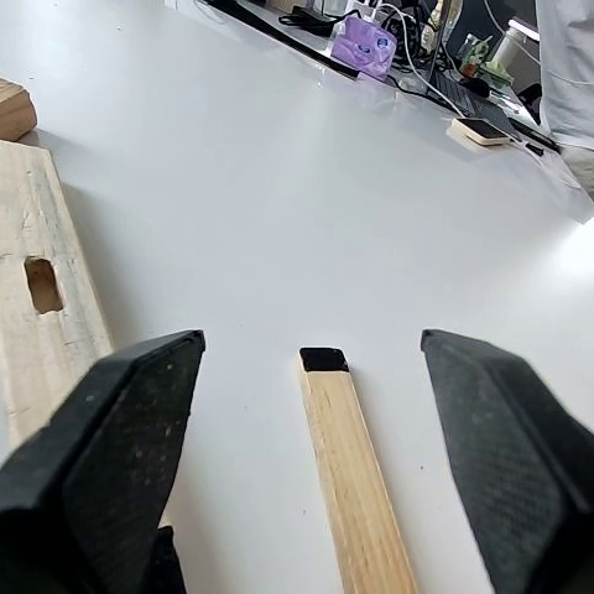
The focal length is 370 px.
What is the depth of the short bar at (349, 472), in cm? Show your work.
Physical size: about 2.3 cm
Endpoints: (320, 480), (379, 466)
Apparent size = sqrt((379 - 320)^2 + (480 - 466)^2) = 61 px
Distance from the camera = focal length * physical size / apparent size = 370 * 2.3 / 61 = 14.0 cm
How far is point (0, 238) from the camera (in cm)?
14.3
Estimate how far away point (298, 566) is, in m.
0.122
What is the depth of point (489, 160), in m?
0.575
